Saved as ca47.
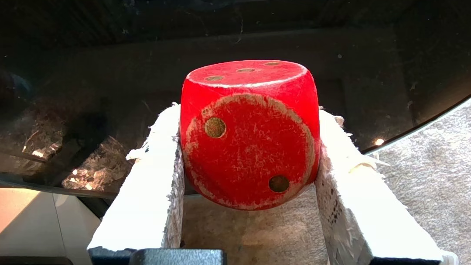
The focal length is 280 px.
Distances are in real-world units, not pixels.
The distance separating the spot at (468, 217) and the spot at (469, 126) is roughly 0.21 m.
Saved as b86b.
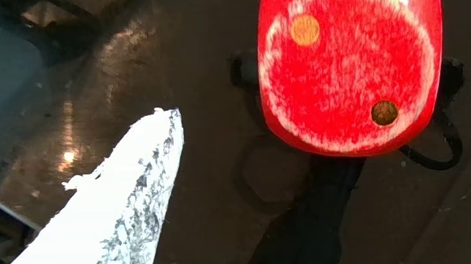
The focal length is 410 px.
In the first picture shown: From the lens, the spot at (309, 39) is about 0.23 m away.
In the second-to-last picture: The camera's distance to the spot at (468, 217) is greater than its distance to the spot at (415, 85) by 0.41 m.
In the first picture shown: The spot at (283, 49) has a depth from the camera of 0.23 m.
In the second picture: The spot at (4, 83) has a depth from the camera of 0.20 m.
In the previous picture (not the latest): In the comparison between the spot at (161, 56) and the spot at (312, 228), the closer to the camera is the spot at (161, 56).
